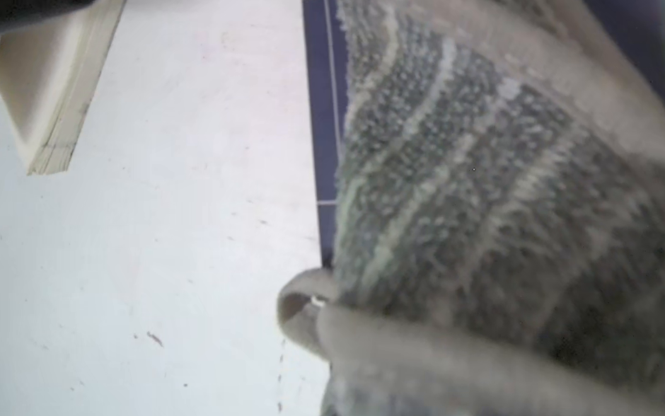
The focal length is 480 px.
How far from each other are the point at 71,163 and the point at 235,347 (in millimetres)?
116

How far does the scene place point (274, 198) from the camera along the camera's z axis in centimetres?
14.5

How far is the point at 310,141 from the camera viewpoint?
5.17 inches

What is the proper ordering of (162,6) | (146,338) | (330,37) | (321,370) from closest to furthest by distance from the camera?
(330,37)
(321,370)
(162,6)
(146,338)

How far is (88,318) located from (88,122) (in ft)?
0.246

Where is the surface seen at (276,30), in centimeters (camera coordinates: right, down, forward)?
(-1.5, -4.6, 13.4)

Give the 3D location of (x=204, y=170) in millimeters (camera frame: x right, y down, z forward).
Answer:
(-39, -12, 166)

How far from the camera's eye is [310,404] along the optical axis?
147 mm

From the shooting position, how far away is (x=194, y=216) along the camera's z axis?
0.173 metres

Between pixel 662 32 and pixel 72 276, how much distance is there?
0.241 metres

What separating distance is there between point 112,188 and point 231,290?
7.4 cm

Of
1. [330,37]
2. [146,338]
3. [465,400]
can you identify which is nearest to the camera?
[465,400]

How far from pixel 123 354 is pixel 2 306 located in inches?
4.52

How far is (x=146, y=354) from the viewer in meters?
0.204

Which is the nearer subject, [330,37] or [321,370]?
[330,37]

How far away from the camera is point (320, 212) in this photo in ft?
0.435

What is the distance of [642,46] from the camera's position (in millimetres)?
66

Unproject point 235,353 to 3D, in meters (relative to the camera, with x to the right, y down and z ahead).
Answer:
(-0.027, 0.040, 0.167)

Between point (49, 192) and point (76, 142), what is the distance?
3.5 cm

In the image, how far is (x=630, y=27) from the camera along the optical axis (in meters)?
0.067

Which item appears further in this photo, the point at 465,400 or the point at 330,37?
the point at 330,37

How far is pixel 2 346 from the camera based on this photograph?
0.299m

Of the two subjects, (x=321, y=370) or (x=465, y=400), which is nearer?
(x=465, y=400)
